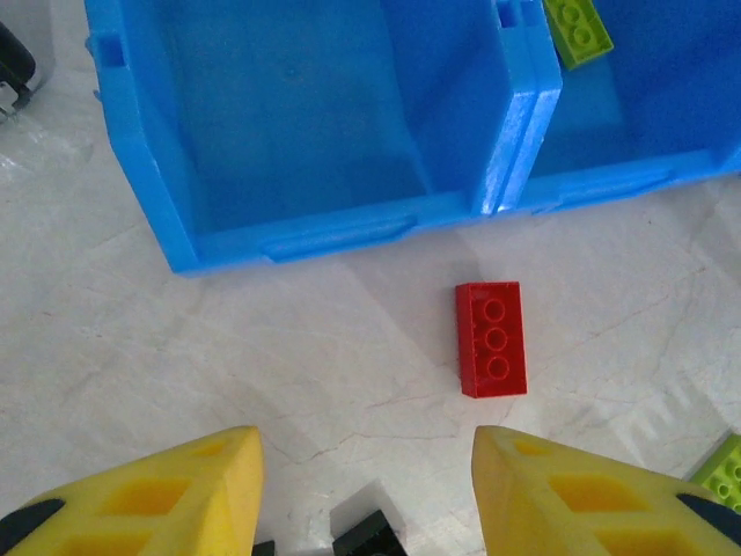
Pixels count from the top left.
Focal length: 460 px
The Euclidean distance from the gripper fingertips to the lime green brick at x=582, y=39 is 31.7cm.
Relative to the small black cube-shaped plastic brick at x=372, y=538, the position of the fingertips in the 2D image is higher.
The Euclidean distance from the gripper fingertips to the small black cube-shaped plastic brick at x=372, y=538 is 16.9cm.
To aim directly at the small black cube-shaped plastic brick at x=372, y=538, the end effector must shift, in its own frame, down.
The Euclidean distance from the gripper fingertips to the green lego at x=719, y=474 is 31.0cm.
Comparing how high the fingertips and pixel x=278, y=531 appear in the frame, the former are higher.
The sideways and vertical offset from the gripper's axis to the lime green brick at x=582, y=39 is 14.5cm to the right and 8.4cm up.
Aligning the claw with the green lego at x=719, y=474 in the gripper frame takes 22.6cm to the right and 16.5cm down.
